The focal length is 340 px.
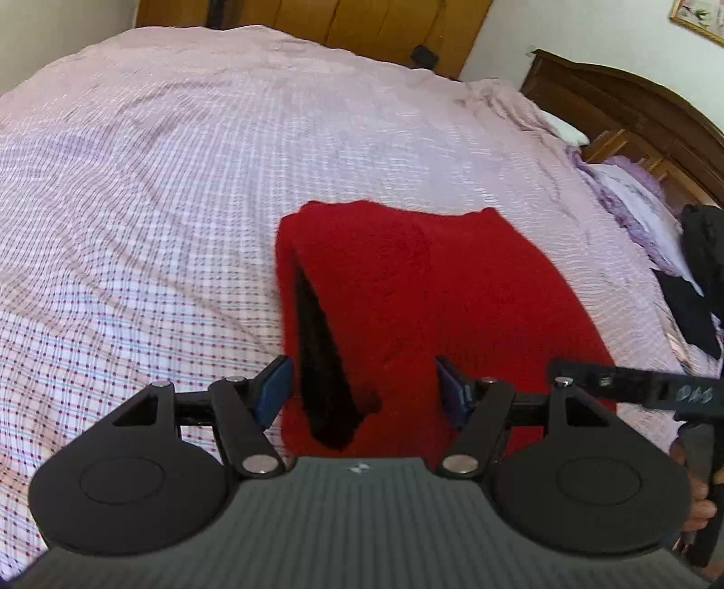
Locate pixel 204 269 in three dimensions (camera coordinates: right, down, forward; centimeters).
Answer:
(-11.6, -1.7, 23.8)

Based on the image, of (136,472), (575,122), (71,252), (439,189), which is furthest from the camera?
(575,122)

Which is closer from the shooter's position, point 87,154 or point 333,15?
point 87,154

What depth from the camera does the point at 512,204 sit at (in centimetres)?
51.9

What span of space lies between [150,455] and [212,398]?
0.104 feet

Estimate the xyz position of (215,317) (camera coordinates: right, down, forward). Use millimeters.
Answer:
(-93, 17, 208)

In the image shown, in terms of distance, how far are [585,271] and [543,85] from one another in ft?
5.865

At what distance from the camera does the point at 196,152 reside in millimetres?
335

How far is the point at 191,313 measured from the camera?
0.667ft

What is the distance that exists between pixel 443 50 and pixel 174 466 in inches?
126.05

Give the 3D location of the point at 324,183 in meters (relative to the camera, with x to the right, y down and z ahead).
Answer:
(-0.038, -0.119, 0.363)

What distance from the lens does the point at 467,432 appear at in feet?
0.241

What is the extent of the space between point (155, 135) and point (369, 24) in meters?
2.625

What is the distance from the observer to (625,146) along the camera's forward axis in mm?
1132

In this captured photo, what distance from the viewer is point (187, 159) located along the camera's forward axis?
32.0cm

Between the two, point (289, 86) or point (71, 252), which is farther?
point (289, 86)

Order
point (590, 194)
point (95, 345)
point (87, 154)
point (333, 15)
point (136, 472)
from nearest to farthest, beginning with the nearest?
point (136, 472)
point (95, 345)
point (87, 154)
point (590, 194)
point (333, 15)

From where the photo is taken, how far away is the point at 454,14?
209.9 centimetres

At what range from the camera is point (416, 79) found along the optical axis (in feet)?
3.837

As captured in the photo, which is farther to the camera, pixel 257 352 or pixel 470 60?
pixel 470 60

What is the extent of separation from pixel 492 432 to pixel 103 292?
9.25 inches

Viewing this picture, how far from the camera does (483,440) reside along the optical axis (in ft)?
0.228

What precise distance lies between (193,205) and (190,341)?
0.146m
